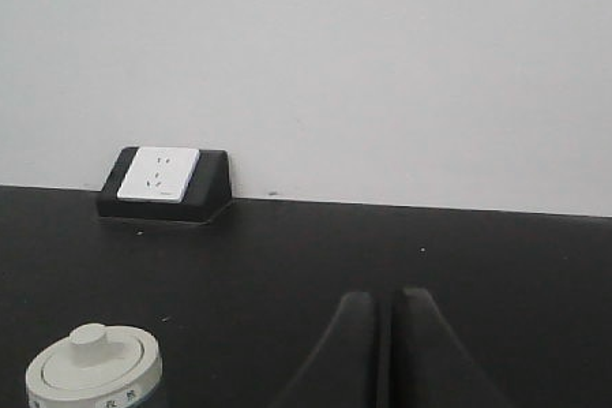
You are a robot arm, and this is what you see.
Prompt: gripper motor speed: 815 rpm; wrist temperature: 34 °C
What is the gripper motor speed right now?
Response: The gripper motor speed is 815 rpm.

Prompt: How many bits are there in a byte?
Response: Eight bits

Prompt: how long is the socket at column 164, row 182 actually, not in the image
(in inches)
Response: 6.3 inches

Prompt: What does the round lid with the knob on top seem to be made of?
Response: Probably plastic

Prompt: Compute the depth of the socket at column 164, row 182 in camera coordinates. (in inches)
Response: 34.6 inches

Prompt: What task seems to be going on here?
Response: It isn't clear, but the gripper may be about to reach for something on the dark surface.

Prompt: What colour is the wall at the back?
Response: The wall is a pale greyish white.

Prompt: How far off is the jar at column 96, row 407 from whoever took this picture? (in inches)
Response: 16.2 inches

